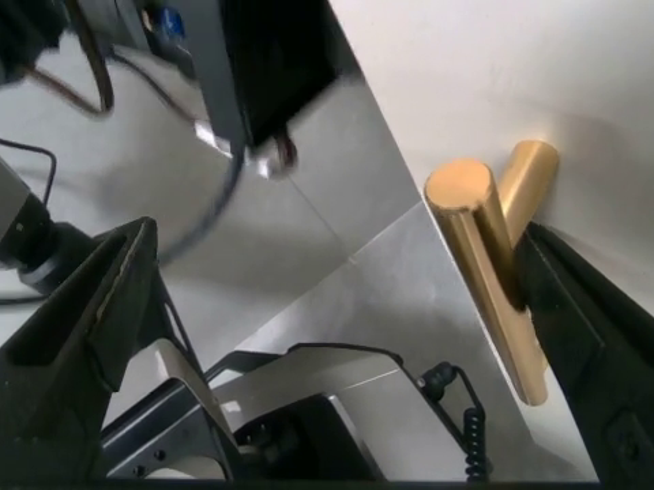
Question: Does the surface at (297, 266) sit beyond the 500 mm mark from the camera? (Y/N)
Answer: Y.

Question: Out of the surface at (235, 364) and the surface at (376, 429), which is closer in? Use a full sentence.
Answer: Comparing how far the surface at (235, 364) and the surface at (376, 429) are from the camera, the nearer is the surface at (376, 429).

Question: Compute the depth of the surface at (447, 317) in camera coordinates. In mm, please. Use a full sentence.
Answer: Along the camera's viewing axis, the surface at (447, 317) is 786 mm out.

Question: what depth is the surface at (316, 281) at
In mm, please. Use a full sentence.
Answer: The surface at (316, 281) appears at a camera distance of 943 mm.

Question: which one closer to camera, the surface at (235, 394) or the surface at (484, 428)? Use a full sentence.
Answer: Checking the surface at (235, 394) against the surface at (484, 428), the one with less depth is the surface at (484, 428).

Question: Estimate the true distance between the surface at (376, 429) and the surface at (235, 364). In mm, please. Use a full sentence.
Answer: The direct distance between the surface at (376, 429) and the surface at (235, 364) works out to 289 mm.

